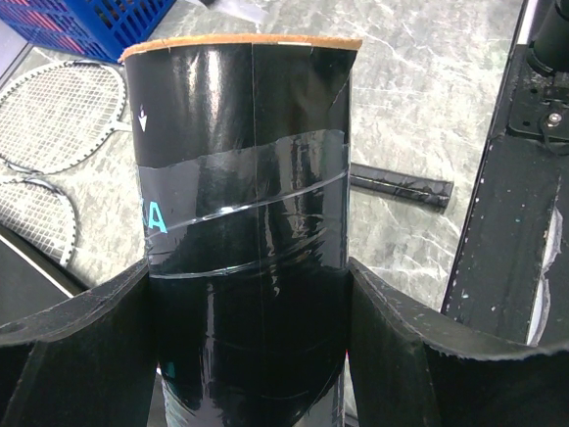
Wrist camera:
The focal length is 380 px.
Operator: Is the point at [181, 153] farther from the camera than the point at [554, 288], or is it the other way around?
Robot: The point at [554, 288].
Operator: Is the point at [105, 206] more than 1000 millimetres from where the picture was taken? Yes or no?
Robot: No.
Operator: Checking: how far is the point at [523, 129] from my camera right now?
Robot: ~366 millimetres.
